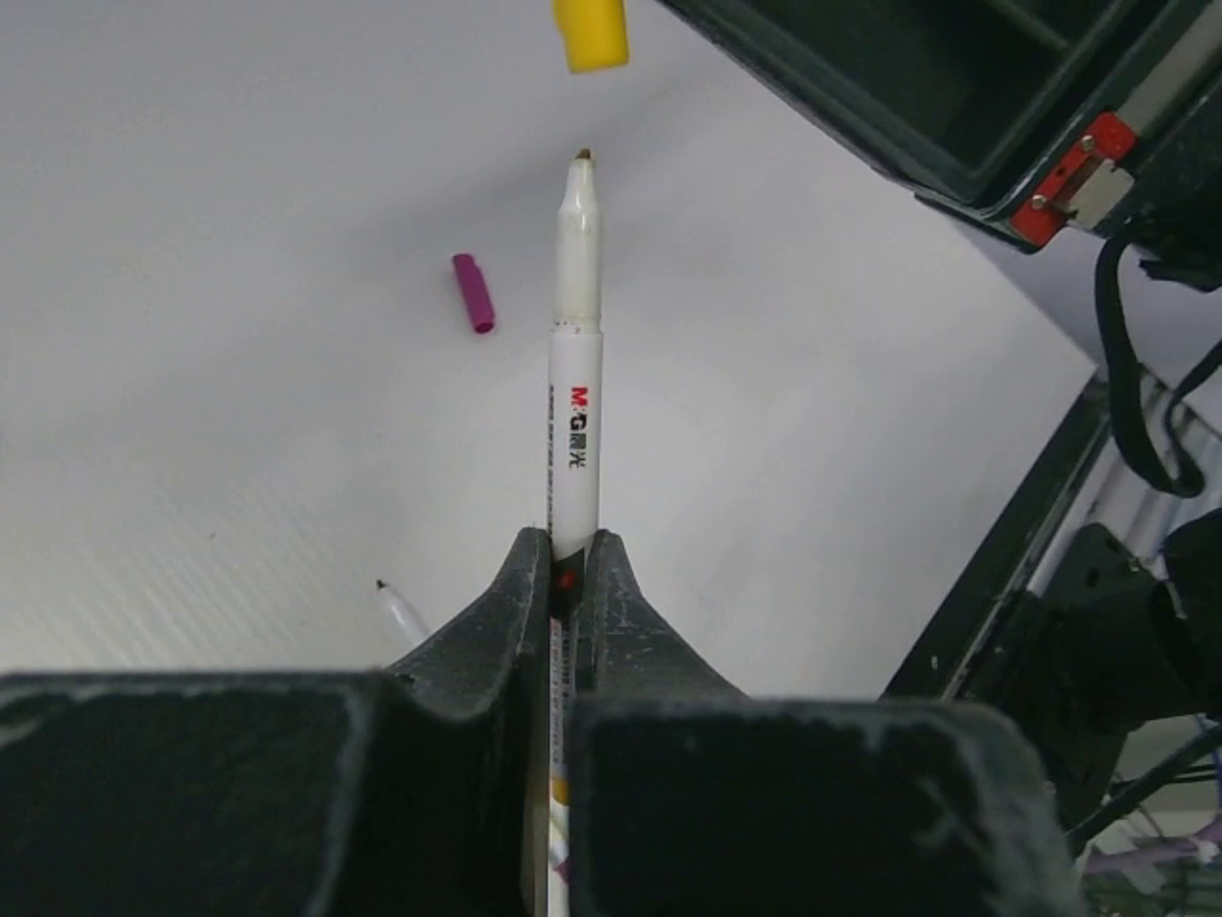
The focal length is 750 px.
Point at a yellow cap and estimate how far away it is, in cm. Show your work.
Location: (592, 27)
Edge pixels: (564, 36), (625, 30)
Apparent size = √((625 − 564)² + (36 − 30)²) = 61 px
Actual size ≈ 1.0 cm
Depth = focal length × actual size ÷ apparent size = 750 × 1.0 ÷ 61 = 12.3 cm
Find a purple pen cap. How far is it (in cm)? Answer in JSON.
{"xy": [468, 276], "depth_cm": 36.8}
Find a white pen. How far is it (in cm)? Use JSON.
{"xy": [575, 354], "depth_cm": 13.0}
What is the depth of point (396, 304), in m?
0.354
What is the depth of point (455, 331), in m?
0.360
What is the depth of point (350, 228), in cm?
36.4
